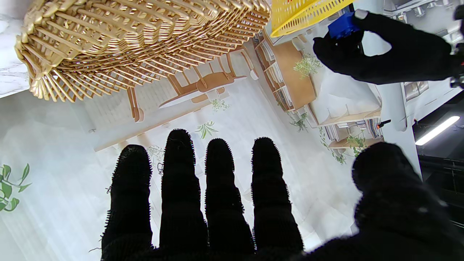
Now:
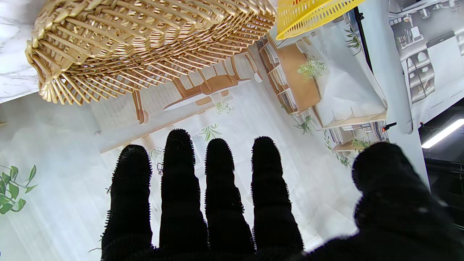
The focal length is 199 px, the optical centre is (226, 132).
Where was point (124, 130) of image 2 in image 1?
[119, 128]
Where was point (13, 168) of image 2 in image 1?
[5, 167]
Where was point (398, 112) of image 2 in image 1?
[392, 110]
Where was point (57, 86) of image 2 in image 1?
[48, 82]
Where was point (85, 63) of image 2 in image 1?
[77, 60]
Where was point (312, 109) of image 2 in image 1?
[308, 106]
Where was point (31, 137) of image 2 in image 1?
[24, 136]
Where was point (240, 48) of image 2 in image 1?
[235, 44]
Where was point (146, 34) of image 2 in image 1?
[138, 29]
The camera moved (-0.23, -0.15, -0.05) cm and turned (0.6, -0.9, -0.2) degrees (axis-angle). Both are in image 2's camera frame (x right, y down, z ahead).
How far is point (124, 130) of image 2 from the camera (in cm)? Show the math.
Same point in image 1: (119, 128)
Lens distortion: small
Corrected for the turn = (119, 128) rotated by (-0.6, 0.9, 0.2) degrees = (123, 130)
Parallax in x = 123 − 124 = -1 px, too small to triangulate
Depth by eye ≈ 63.4 cm
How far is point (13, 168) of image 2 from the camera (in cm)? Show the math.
Same point in image 1: (5, 167)
Lens distortion: too large to triangulate
Depth by eye ≈ 51.8 cm
